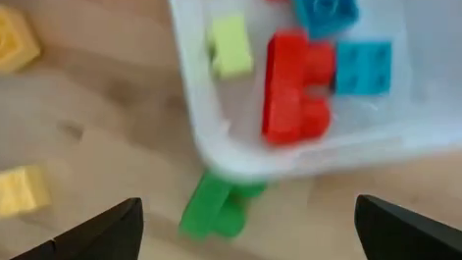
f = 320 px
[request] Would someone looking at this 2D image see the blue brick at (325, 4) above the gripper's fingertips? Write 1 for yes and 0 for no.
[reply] 1
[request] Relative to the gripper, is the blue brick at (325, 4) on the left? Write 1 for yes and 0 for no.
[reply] 0
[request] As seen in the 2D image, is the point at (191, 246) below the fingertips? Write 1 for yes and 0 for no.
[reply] 1
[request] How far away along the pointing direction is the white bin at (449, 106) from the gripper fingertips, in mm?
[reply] 101
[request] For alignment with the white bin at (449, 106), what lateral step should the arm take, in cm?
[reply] 13 to the right
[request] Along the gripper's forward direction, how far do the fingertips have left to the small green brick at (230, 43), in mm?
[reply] 102
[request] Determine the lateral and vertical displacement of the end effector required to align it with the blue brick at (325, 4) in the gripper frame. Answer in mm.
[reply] 46 to the right / 76 up
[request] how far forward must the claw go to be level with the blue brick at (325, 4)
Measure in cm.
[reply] 11
